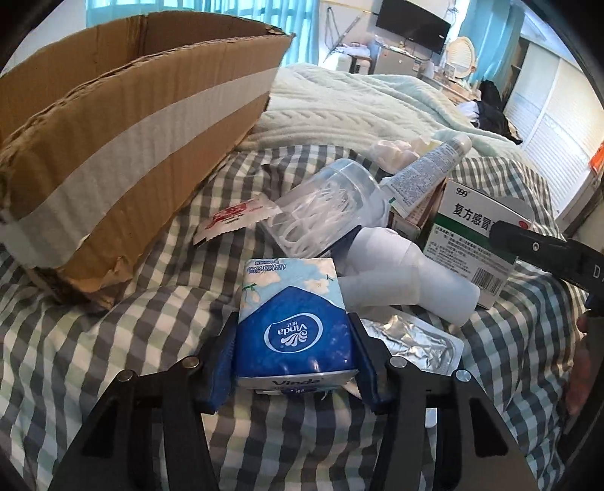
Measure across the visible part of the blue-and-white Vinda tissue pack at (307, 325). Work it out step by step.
Real size ≈ 5.0 cm
Endpoints: (239, 325), (349, 325)
Size in the image = 349 − 239 = 110 px
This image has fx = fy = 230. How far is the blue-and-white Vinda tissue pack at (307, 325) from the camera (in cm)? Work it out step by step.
Distance = focal length × real size ÷ size in the image = 230 × 5.0 ÷ 110 = 10.5 cm
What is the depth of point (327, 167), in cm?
17.8
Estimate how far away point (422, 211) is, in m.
0.156
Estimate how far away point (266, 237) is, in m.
0.191
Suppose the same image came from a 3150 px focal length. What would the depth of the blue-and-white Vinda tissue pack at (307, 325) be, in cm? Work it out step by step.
Distance = focal length × real size ÷ size in the image = 3150 × 5.0 ÷ 110 = 143.2 cm
